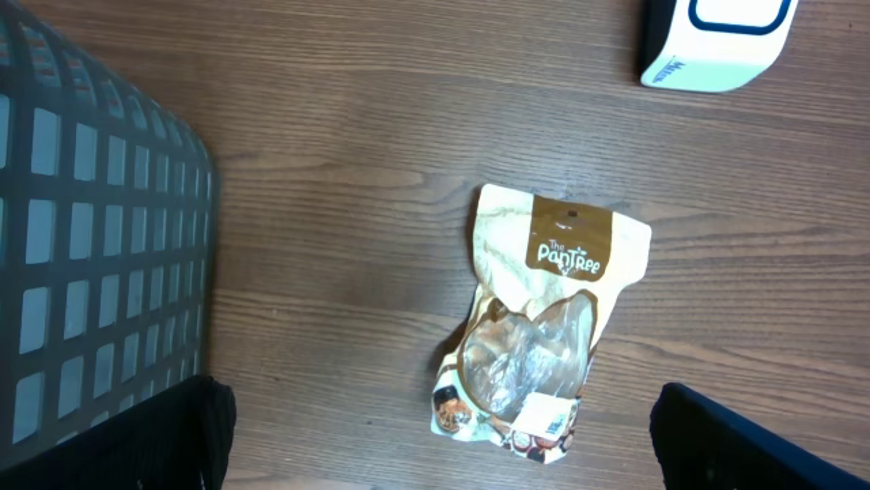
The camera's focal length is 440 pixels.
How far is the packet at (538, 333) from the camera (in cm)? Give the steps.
Real span ≈ 21.3 cm
Edge pixels: (511, 449), (570, 203)
Span in the image = √((570 − 511)² + (449 − 203)²) = 253 px
Distance from the camera = focal length × real span / span in the image = 440 × 21.3 / 253 = 37.0 cm
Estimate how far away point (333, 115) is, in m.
0.390
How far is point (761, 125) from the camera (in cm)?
39.8
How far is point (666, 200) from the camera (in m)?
0.398
